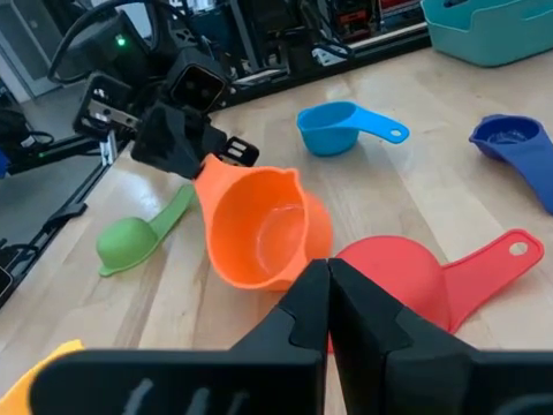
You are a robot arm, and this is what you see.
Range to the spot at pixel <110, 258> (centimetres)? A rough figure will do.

about 36 centimetres

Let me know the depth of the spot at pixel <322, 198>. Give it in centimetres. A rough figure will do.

about 36 centimetres

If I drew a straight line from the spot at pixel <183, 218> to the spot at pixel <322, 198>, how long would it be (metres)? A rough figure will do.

about 0.15 metres

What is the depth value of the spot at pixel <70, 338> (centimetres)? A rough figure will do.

about 30 centimetres

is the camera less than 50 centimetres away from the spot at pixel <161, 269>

yes

